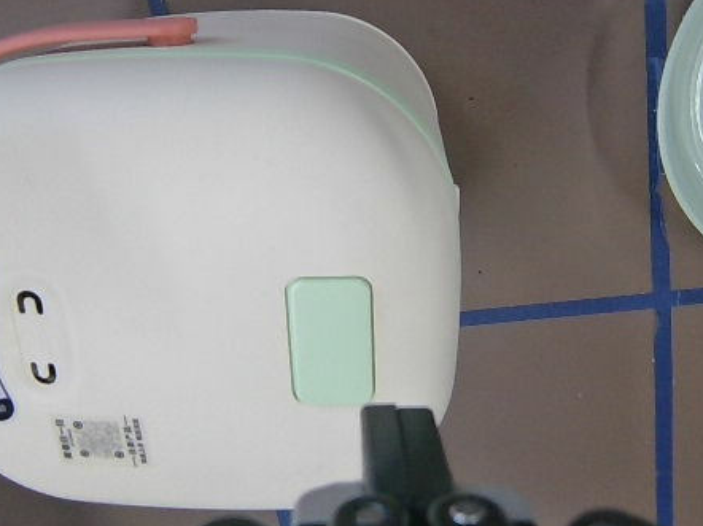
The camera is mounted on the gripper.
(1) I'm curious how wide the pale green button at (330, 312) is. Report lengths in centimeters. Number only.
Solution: 2.5
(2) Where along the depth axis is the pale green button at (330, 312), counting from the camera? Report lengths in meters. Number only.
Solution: 0.220
